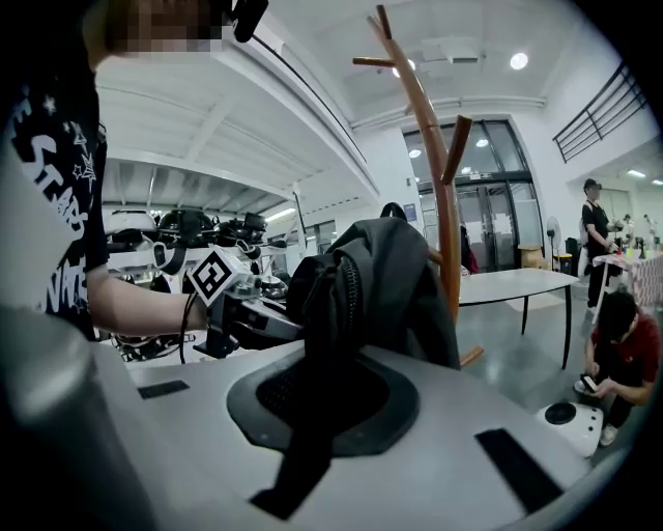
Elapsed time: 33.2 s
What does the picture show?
It shows a bright, white-walled indoor workspace with a dark zippered item and a wooden peg stand in the middle, and several people around equipment and tables.
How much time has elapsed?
The elapsed time is 33.2 s.
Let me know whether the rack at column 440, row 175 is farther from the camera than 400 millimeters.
no
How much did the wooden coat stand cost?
The photo doesn't show what the coat stand cost, so I can't tell.
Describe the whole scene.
A dark bag or garment with a zipper is in the centre, in front of a wooden stand with pegs, and a person in a black printed T-shirt stands at the left by some equipment. On the right are a white table, a person crouching in a dark red top and another person standing in dark clothes. The room is bright, with white walls, a high ceiling and large glass doors at the back.
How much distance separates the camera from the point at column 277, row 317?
around 212 millimeters
